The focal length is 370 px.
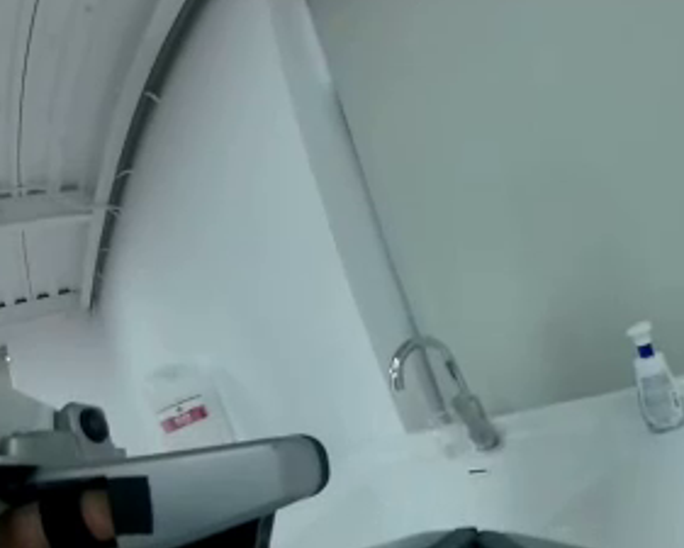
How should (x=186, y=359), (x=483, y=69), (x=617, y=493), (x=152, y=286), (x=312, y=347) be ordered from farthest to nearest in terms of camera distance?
(x=152, y=286) > (x=186, y=359) > (x=312, y=347) > (x=483, y=69) > (x=617, y=493)

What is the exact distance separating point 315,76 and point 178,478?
1.227m

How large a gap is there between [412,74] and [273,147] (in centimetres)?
43.0

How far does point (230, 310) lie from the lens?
1.406m

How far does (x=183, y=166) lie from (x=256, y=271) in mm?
730

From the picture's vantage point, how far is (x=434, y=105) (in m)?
0.894

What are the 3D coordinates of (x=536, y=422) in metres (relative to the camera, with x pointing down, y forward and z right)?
(0.262, 0.551, 0.335)

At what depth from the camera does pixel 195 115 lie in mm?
1543

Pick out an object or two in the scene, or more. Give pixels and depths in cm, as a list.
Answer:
- red-and-white wall label (191,412): 149.7 cm

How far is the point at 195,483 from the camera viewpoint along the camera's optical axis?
0.120m

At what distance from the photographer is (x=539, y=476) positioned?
0.413 m

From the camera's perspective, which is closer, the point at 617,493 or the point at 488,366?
the point at 617,493

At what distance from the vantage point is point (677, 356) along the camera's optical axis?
19.19 inches

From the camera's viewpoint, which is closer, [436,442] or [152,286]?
[436,442]

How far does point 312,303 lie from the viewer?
40.64 inches

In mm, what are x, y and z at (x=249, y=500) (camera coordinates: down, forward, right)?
(77, 122, -38)

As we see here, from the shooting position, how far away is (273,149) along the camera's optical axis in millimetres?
1121

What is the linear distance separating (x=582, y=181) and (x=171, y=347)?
2.039 metres
